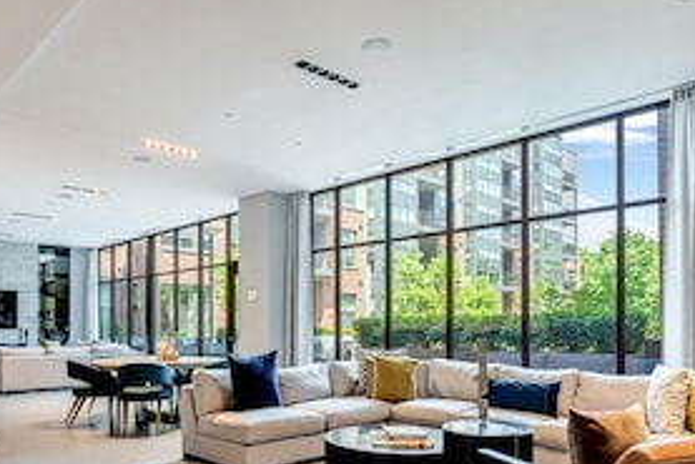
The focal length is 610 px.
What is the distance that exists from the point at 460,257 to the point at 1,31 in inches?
224

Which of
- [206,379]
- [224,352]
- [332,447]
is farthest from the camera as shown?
[224,352]

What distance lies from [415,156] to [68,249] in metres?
11.7

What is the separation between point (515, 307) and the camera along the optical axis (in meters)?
7.35

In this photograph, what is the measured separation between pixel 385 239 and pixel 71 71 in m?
4.96

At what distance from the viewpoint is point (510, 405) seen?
5.85m

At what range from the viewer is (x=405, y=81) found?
5.75 m

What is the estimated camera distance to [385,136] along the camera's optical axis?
7.31 m

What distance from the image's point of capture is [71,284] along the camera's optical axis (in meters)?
16.1

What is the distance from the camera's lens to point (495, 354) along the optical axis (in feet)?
24.4

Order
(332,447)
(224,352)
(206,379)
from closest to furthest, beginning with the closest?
(332,447)
(206,379)
(224,352)

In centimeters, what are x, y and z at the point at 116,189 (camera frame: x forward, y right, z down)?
(967, -376, -61)

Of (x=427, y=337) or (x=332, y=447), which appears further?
(x=427, y=337)

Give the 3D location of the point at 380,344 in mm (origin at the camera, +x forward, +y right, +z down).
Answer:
(8971, 422, 1734)

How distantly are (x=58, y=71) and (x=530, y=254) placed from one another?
5264 mm

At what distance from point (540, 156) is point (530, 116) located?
2.66 ft

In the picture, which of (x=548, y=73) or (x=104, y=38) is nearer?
(x=104, y=38)

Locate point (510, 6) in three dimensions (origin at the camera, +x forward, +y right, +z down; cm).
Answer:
(454, 104, -145)

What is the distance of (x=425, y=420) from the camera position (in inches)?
225

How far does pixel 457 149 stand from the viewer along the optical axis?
26.2ft

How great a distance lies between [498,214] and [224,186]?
4.23 metres

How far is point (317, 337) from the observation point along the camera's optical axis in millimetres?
9713

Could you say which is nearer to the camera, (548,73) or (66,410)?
(548,73)
